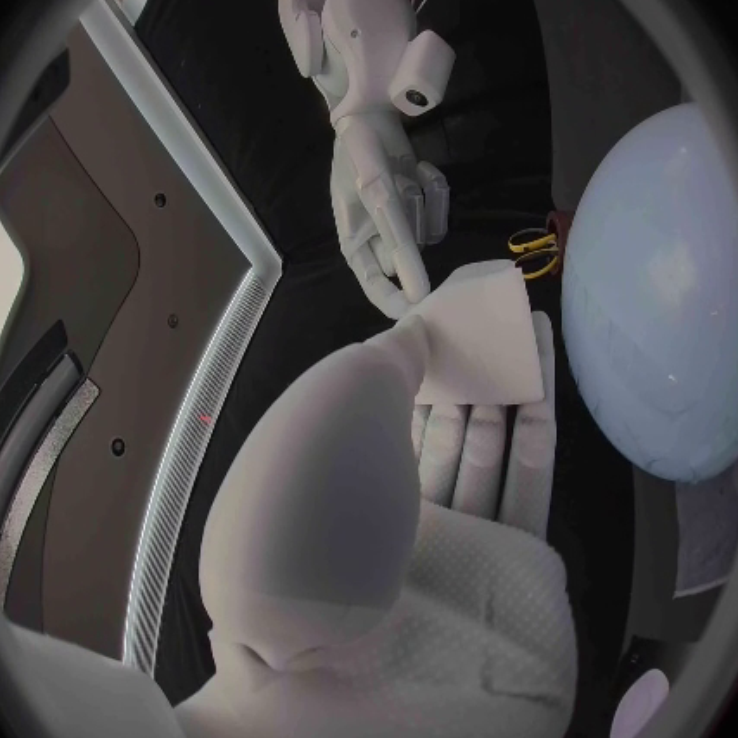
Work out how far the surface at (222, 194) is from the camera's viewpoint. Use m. Approx. 1.085 m.
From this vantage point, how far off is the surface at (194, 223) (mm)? Approx. 998 mm.
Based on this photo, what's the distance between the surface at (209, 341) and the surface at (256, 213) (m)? Approx. 0.708 m.
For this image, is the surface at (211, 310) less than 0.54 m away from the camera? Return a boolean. False
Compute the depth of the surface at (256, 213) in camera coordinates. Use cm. Approx. 127.1 cm.
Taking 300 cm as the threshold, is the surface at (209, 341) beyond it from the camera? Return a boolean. False
